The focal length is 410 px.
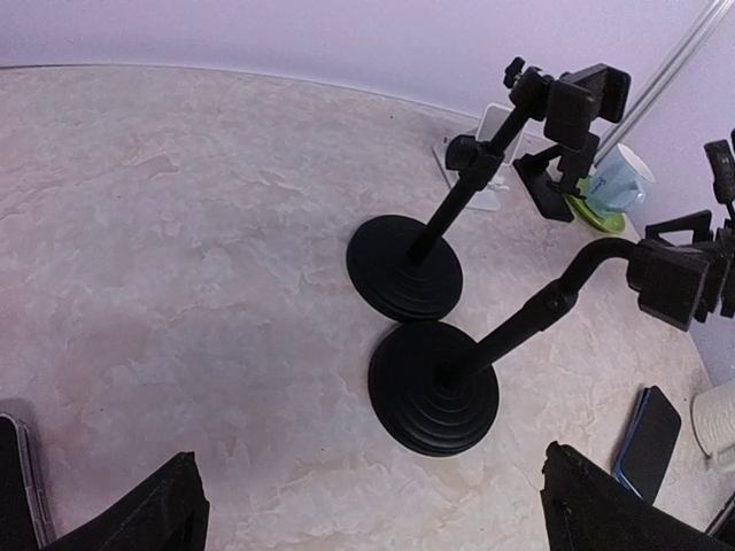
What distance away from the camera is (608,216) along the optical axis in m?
0.58

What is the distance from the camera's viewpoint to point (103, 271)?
264 millimetres

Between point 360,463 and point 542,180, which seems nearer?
point 360,463

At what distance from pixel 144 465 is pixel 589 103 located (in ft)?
1.07

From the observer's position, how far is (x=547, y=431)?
1.079ft

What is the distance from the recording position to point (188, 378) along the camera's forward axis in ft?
0.82

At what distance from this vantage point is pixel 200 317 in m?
0.28

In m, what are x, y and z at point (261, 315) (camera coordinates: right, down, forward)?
(-0.081, 0.029, 0.297)

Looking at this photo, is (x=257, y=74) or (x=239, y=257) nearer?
(x=239, y=257)

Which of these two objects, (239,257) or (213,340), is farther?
(239,257)

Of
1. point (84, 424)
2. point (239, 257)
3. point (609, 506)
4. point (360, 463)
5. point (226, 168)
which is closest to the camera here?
point (609, 506)

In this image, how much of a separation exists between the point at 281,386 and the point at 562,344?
29.7 cm

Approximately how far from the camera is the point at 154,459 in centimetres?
21.1

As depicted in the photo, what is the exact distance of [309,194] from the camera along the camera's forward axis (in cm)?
38.6

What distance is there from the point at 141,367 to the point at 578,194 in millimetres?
594

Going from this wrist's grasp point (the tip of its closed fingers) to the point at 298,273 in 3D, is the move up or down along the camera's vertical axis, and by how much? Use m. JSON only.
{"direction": "up", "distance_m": 0.053}

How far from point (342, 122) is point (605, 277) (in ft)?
1.37

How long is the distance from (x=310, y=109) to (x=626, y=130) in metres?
0.69

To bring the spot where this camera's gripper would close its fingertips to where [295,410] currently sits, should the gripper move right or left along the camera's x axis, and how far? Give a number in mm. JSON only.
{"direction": "left", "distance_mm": 51}

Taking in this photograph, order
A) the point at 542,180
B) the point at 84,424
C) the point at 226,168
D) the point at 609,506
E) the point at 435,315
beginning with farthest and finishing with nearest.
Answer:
the point at 542,180 → the point at 226,168 → the point at 435,315 → the point at 84,424 → the point at 609,506

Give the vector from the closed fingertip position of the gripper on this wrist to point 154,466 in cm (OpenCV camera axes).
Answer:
(-13.4, 6.8, 11.4)

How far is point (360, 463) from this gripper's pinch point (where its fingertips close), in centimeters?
18.3

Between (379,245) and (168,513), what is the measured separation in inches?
11.87

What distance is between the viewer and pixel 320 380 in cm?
28.5

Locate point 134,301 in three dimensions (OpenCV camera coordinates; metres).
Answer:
(-0.171, 0.019, 0.263)

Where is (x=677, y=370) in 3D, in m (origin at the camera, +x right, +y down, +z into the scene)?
(0.455, 0.139, 0.468)

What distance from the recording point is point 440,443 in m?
0.27
